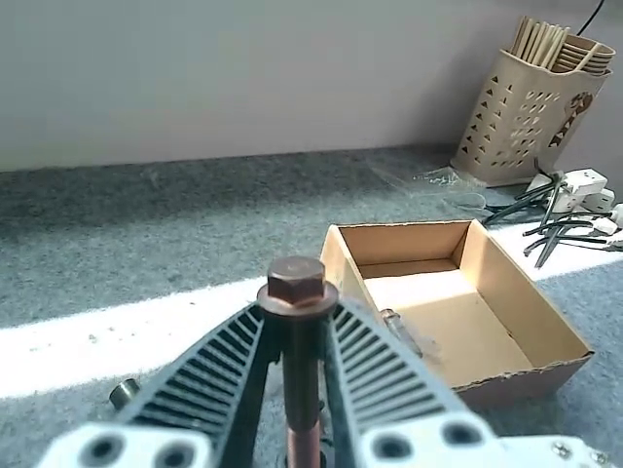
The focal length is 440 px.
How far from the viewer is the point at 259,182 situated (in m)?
0.487

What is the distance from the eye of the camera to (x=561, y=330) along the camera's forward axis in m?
0.330

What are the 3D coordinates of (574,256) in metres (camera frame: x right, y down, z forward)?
(0.295, 0.026, 0.494)

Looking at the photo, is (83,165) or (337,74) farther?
(337,74)

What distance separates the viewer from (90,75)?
0.398 meters

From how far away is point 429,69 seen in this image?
1.862 ft

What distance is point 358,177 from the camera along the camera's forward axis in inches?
21.19

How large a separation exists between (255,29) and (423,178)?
0.266m

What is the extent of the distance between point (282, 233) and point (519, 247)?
266 millimetres

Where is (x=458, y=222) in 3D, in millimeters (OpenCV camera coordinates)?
(137, -10, 410)

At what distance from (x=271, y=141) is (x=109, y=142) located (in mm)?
177

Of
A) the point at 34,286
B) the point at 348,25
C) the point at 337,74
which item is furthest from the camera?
the point at 337,74

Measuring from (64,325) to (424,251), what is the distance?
0.306 m

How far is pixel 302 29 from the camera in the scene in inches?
18.04

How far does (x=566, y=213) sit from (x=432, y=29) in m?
0.288

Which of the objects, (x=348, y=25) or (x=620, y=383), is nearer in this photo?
(x=620, y=383)

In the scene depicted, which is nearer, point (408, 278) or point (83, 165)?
point (408, 278)

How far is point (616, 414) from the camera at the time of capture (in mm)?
333

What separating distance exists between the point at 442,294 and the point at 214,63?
0.314 m

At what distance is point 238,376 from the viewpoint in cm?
9.3

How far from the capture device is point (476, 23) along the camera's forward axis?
554 mm

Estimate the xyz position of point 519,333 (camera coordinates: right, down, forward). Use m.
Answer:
(0.173, 0.083, 0.367)

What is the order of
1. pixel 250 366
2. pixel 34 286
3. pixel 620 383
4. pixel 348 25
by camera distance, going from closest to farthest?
pixel 250 366 < pixel 34 286 < pixel 620 383 < pixel 348 25
